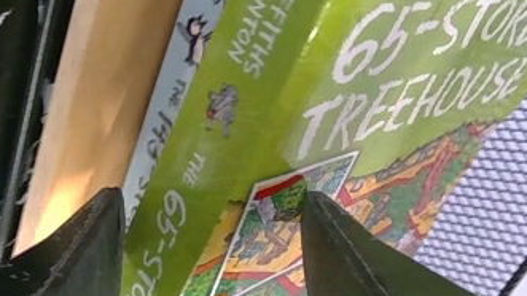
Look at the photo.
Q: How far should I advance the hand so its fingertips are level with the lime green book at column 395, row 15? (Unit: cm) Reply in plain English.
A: The gripper's remaining advance to be level with the lime green book at column 395, row 15 is 1.4 cm.
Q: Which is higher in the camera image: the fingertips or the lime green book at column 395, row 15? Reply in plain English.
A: In the camera image, the lime green book at column 395, row 15 appears higher than the fingertips.
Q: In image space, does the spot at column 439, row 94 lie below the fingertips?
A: No.
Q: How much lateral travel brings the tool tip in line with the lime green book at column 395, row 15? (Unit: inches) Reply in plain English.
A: To be in line with the lime green book at column 395, row 15, the fingertips should slide 1.5 in to the right.
